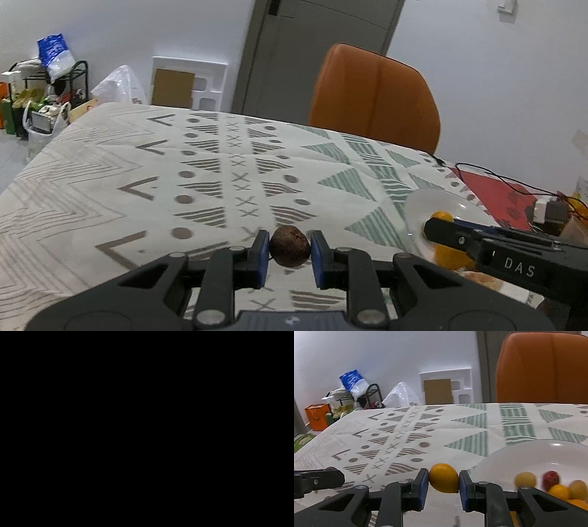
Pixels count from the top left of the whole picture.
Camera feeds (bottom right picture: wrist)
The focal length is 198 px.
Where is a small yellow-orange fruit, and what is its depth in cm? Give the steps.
Position in the image: (443, 481)
Endpoints: (444, 463), (444, 492)
Apparent size = 492 - 463 = 29 px
True size ≈ 2.0 cm
Distance = focal length × true size / apparent size = 198 × 2.0 / 29 = 13.7 cm
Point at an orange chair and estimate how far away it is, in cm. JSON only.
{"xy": [556, 370], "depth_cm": 61.7}
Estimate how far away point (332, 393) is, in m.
1.853
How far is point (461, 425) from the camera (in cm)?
38.5
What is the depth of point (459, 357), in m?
1.592
